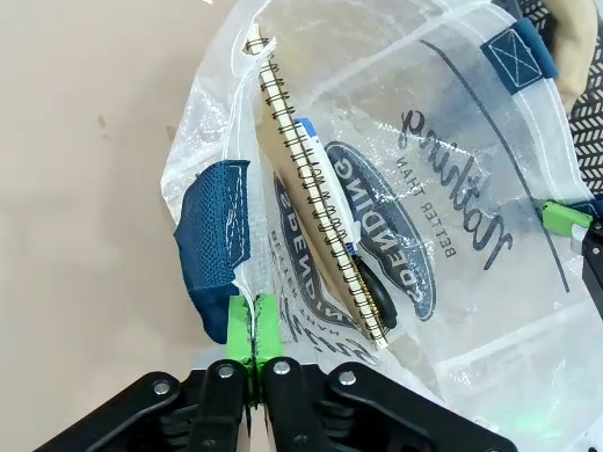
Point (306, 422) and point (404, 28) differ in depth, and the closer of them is point (306, 422).
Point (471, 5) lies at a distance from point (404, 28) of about 4 centimetres.
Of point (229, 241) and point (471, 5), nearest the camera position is point (229, 241).
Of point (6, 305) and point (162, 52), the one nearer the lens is point (6, 305).
